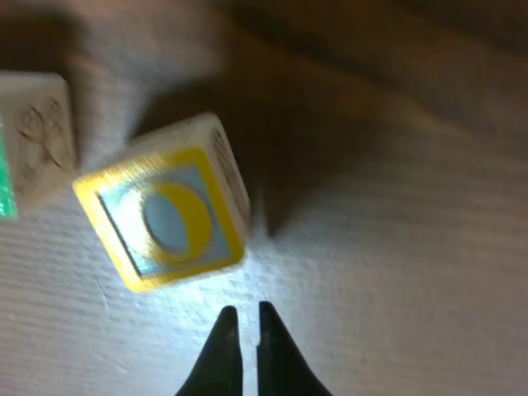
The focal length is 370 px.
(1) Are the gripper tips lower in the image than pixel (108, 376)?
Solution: No.
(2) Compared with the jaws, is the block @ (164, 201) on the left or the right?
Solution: That's left.
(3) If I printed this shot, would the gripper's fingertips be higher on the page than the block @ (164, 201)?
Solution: No.
